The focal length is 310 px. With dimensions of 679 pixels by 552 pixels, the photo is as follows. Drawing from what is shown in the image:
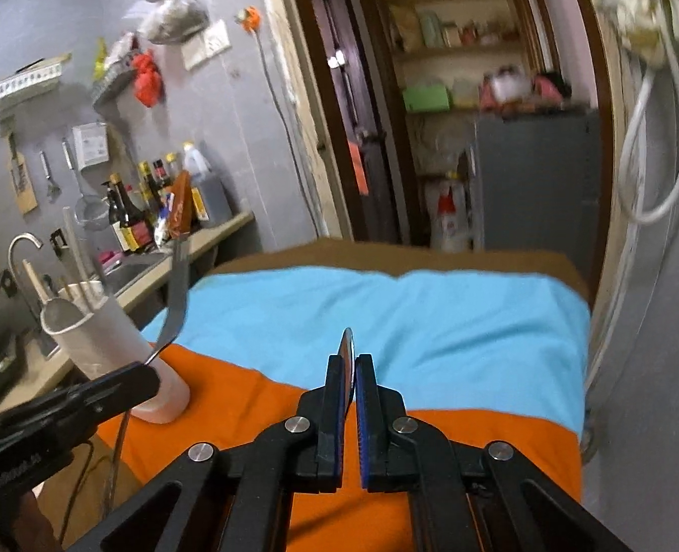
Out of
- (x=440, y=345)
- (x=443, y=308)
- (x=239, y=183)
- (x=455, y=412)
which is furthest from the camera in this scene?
(x=239, y=183)

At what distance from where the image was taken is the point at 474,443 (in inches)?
6.65

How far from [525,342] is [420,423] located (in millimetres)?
190

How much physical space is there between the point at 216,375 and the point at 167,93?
888mm

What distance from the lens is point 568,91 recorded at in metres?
0.95

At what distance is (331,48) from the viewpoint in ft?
3.63

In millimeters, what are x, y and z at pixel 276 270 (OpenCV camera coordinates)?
(-83, -7, 402)

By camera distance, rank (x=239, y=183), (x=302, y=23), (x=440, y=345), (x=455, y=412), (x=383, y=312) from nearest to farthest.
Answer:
(x=455, y=412) < (x=440, y=345) < (x=383, y=312) < (x=302, y=23) < (x=239, y=183)

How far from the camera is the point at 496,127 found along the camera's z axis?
0.76m

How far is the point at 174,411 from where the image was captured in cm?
24.2

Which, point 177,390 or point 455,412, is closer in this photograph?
point 455,412

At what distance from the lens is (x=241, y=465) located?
0.216ft

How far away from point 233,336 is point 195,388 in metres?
0.07

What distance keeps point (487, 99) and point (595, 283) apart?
1.06 meters

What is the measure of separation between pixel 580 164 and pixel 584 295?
77.6 cm

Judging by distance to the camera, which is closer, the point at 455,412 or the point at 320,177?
the point at 455,412

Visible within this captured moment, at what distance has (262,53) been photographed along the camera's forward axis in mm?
572

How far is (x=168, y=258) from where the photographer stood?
68.6 cm

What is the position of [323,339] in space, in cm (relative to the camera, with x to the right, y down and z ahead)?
(-1.5, 6.0, 29.2)

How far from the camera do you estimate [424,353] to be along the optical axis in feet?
0.80

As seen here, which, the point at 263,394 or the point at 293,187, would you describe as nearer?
the point at 263,394

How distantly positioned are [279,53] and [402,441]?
756 mm

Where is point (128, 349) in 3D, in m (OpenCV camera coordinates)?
(-0.176, 0.060, 0.209)
